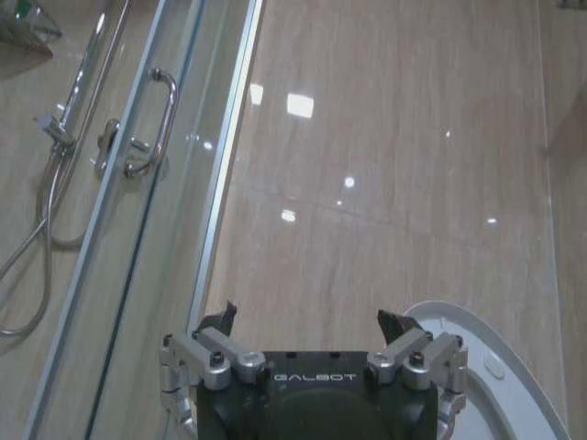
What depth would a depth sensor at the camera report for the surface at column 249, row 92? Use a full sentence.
The picture puts the surface at column 249, row 92 at a depth of 101.3 cm.
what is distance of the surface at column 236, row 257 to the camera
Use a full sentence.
Judging by eye, the surface at column 236, row 257 is 87.2 cm from the camera.
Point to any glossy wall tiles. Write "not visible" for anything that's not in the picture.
column 385, row 182
